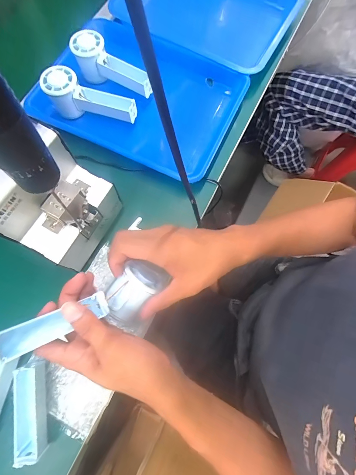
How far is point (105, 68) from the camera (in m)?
0.402
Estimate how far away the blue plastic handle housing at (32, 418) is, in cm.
30.4
